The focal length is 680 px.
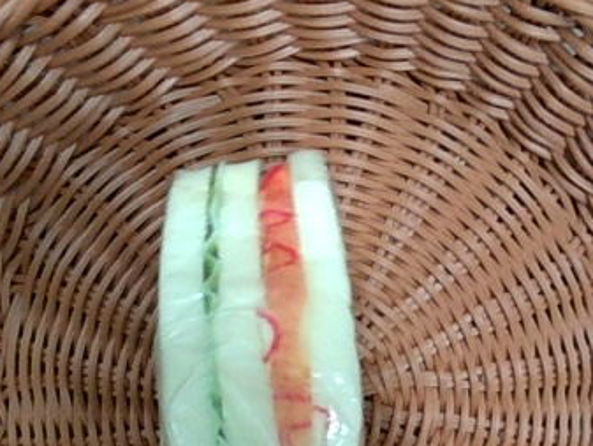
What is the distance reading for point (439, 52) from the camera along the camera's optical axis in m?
0.214

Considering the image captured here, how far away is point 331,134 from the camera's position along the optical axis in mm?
229

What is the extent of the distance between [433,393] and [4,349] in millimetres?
147

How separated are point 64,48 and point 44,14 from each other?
0.036 feet

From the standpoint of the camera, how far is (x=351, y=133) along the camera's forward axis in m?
0.228

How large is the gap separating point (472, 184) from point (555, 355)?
0.064 m

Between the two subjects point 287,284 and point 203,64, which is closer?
point 287,284

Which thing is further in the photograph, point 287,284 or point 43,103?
point 43,103

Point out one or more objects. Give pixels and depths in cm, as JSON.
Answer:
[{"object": "sandwich", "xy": [259, 355], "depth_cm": 16.5}, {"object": "basket", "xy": [569, 274], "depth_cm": 22.2}]

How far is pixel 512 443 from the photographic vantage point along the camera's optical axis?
0.730 feet

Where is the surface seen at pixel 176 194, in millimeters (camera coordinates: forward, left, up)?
(198, 33, 8)

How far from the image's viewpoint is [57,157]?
229 mm

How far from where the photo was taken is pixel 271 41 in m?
0.219

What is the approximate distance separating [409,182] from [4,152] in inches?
4.98

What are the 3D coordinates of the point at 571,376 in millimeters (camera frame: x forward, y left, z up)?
(222, -94, -52)

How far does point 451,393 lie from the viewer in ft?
0.740

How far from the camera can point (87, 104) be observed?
22.1 cm
